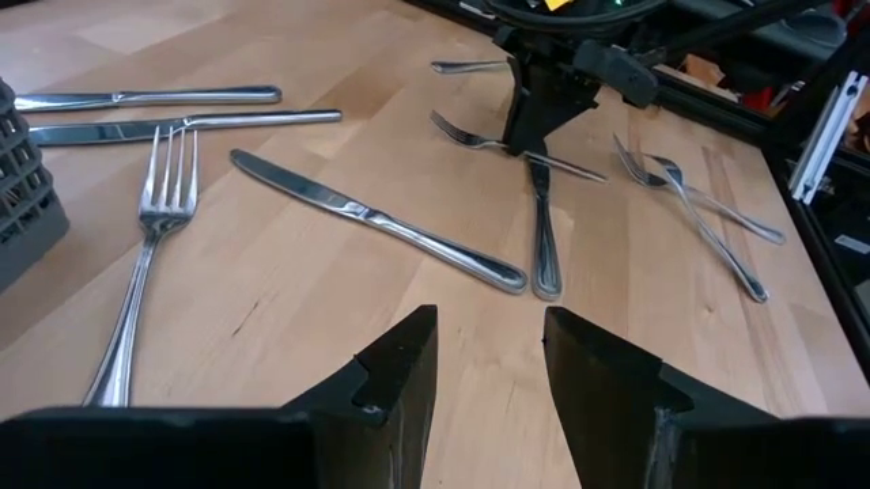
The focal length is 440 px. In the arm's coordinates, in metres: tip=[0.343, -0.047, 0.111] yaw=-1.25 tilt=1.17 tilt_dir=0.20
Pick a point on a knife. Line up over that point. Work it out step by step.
Knife: pixel (499, 273)
Where the gripper would land: (389, 482)
Error right in the picture ≈ 0.060 m
Error up in the picture ≈ 0.127 m
Picture right, in the arm's axes = (cos(yaw), sin(yaw)) = (cos(-1.25), sin(-1.25)) = (0.315, -0.949)
Picture up, in the arm's axes = (-sin(yaw), cos(yaw)) = (0.949, 0.315)
Move = error right × picture right + error up × picture up = 0.060 × (0.315, -0.949) + 0.127 × (0.949, 0.315) = (0.139, -0.017) m
New position = tip + move = (0.343, -0.047) + (0.139, -0.017) = (0.482, -0.064) m
Distance to move = √(0.139² + (-0.017)²) = 0.140 m
Lined up already (within 0.02 m)? 0.140 ≥ 0.02, so no
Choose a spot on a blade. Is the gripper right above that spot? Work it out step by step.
Blade: pixel (313, 192)
Where the gripper would land: (389, 482)
Error right in the picture ≈ -0.067 m
Error up in the picture ≈ 0.170 m
Picture right, in the arm's axes = (cos(yaw), sin(yaw)) = (cos(-1.25), sin(-1.25)) = (0.315, -0.949)
Picture up, in the arm's axes = (-sin(yaw), cos(yaw)) = (0.949, 0.315)
Move = error right × picture right + error up × picture up = -0.067 × (0.315, -0.949) + 0.170 × (0.949, 0.315) = (0.140, 0.117) m
New position = tip + move = (0.343, -0.047) + (0.140, 0.117) = (0.483, 0.070) m
Distance to move = √(0.140² + 0.117²) = 0.182 m
Lined up (within 0.02 m)? 0.182 ≥ 0.02, so no
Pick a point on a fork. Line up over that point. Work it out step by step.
Fork: pixel (165, 215)
Where the gripper would land: (389, 482)
Error right in the picture ≈ -0.141 m
Error up in the picture ≈ 0.126 m
Picture right, in the arm's axes = (cos(yaw), sin(yaw)) = (cos(-1.25), sin(-1.25)) = (0.315, -0.949)
Picture up, in the arm's axes = (-sin(yaw), cos(yaw)) = (0.949, 0.315)
Move = error right × picture right + error up × picture up = -0.141 × (0.315, -0.949) + 0.126 × (0.949, 0.315) = (0.075, 0.173) m
New position = tip + move = (0.343, -0.047) + (0.075, 0.173) = (0.418, 0.126) m
Distance to move = √(0.075² + 0.173²) = 0.189 m
Lined up already (within 0.02 m)? 0.189 ≥ 0.02, so no
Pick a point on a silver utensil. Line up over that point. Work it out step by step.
Silver utensil: pixel (650, 181)
Where the gripper would land: (389, 482)
Error right in the picture ≈ 0.230 m
Error up in the picture ≈ 0.285 m
Picture right, in the arm's axes = (cos(yaw), sin(yaw)) = (cos(-1.25), sin(-1.25)) = (0.315, -0.949)
Picture up, in the arm's axes = (-sin(yaw), cos(yaw)) = (0.949, 0.315)
Move = error right × picture right + error up × picture up = 0.230 × (0.315, -0.949) + 0.285 × (0.949, 0.315) = (0.343, -0.128) m
New position = tip + move = (0.343, -0.047) + (0.343, -0.128) = (0.686, -0.175) m
Distance to move = √(0.343² + (-0.128)²) = 0.366 m
Lined up already (within 0.02 m)? 0.366 ≥ 0.02, so no
